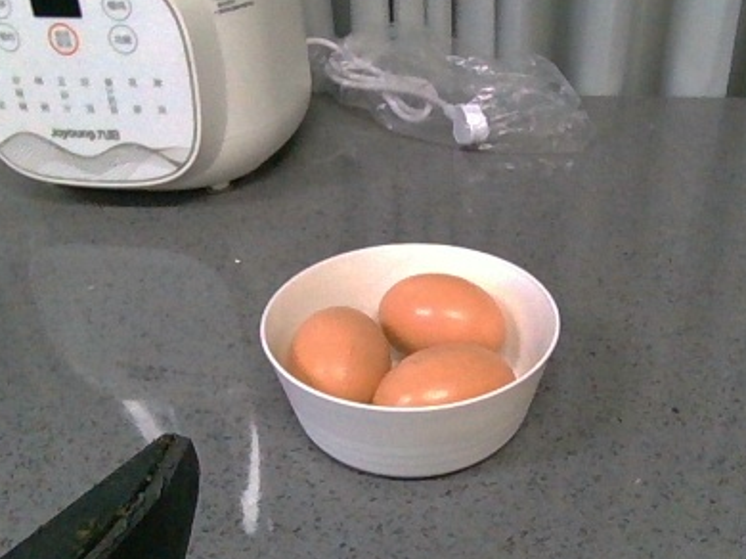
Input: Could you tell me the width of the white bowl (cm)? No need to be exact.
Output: That'd be about 11 cm.
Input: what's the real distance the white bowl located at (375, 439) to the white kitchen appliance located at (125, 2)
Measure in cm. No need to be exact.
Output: They're about 31 cm apart.
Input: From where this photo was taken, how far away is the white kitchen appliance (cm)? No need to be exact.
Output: 43 cm, roughly.
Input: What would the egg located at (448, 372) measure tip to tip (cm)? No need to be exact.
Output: I make the egg located at (448, 372) about 5 cm.
